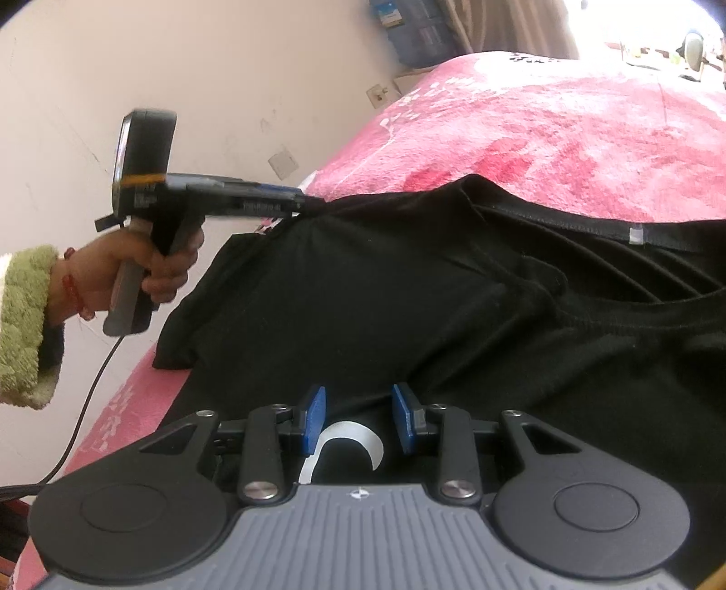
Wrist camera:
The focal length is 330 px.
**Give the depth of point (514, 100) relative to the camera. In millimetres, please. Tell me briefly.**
Along the camera's viewing axis, point (514, 100) is 296 millimetres out.

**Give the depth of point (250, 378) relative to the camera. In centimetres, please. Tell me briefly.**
Point (250, 378) is at a depth of 18.9 centimetres.

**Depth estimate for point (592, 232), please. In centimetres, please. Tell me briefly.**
The camera sees point (592, 232) at a depth of 16.2 centimetres.

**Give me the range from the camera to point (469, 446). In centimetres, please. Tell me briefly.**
Relative to the camera, point (469, 446) sits at a depth of 7.3 centimetres.

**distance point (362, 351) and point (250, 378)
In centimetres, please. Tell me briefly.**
Taking depth into account, point (362, 351) and point (250, 378) are 6.8 centimetres apart.

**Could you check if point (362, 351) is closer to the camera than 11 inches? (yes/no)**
yes

